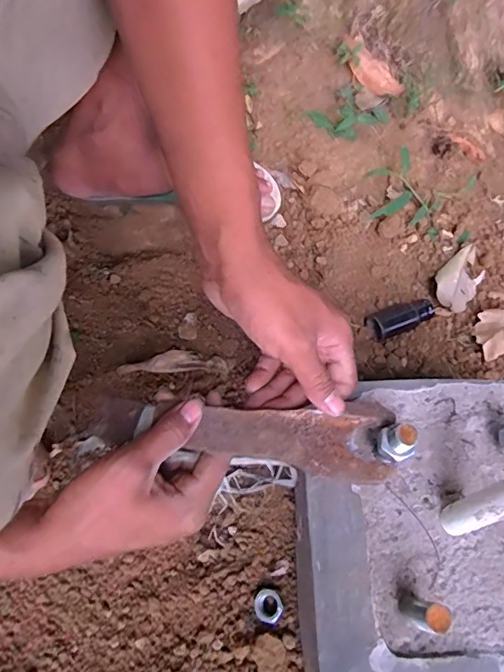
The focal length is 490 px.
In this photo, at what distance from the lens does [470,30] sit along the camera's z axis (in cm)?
72.7

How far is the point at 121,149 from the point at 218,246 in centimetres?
26.9

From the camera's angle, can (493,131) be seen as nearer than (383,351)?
No

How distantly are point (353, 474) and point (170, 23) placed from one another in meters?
0.309

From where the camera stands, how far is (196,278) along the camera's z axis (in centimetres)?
56.0

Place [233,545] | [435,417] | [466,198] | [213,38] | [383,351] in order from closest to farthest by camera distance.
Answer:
[213,38], [435,417], [233,545], [383,351], [466,198]

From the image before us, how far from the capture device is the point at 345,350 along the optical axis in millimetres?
346

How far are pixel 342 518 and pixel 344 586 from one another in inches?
1.68

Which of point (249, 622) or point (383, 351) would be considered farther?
point (383, 351)

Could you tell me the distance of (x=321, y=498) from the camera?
0.349 metres

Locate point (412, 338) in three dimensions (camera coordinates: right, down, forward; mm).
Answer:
(179, 3, 542)

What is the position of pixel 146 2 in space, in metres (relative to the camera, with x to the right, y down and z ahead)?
(-0.065, -0.206, 0.301)

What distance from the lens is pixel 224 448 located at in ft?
1.111

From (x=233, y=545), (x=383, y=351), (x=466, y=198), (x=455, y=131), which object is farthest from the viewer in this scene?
(x=455, y=131)

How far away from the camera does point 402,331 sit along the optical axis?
0.550 m

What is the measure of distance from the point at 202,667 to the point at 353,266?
0.428 m

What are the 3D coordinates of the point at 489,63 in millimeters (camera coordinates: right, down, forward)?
(375, -432, 772)

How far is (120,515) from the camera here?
0.301 metres

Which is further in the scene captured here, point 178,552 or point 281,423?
point 178,552

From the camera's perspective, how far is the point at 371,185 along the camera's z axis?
0.639m

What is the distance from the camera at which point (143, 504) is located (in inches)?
12.05

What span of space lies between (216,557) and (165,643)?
0.253ft

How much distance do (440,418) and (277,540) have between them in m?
0.175
